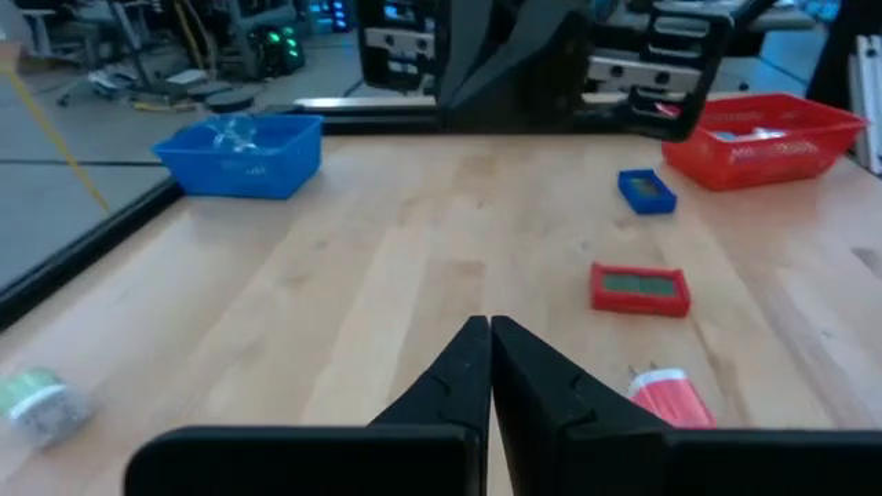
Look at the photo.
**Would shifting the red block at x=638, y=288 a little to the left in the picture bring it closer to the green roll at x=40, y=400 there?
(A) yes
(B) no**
(A)

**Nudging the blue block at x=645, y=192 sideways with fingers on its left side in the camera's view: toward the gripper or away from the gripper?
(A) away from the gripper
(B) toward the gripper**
(A)

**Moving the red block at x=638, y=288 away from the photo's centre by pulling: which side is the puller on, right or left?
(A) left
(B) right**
(B)

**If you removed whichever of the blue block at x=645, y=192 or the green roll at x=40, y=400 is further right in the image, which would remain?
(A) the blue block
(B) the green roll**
(B)

